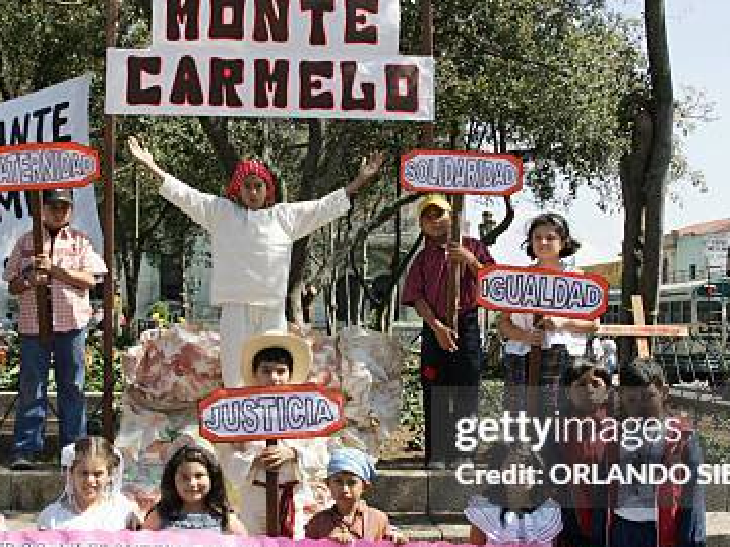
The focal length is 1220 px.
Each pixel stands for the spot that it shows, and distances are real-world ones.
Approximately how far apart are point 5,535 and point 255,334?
1.99 metres

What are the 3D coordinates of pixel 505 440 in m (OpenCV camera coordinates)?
(0.77, 0.92, 6.72)

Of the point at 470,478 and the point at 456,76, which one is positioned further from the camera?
the point at 456,76

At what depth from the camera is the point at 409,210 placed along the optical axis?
40.0 meters

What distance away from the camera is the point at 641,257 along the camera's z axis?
1124cm

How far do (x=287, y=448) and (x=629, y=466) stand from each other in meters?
1.60

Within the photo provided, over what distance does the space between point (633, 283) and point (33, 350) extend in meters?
6.65

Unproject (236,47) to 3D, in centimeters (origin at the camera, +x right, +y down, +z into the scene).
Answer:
(-72, -127, 691)

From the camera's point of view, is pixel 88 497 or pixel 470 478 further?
pixel 470 478

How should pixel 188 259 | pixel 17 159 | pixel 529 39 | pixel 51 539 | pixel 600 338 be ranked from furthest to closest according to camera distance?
pixel 188 259 > pixel 529 39 > pixel 600 338 > pixel 17 159 > pixel 51 539

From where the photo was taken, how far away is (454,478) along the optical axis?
23.2 feet

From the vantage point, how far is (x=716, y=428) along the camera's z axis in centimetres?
919

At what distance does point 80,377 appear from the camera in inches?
277

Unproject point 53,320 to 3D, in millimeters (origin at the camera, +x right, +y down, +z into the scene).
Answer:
(-1789, 268, 6956)

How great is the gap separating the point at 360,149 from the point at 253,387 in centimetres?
1509

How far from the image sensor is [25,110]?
787cm

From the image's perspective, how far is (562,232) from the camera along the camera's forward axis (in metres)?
7.02

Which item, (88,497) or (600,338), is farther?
(600,338)

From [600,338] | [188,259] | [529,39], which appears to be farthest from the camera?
[188,259]

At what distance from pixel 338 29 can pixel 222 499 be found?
289 cm

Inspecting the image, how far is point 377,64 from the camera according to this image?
705 cm

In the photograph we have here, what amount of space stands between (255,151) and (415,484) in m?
16.9

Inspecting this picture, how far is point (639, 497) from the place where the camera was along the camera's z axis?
5.32 meters
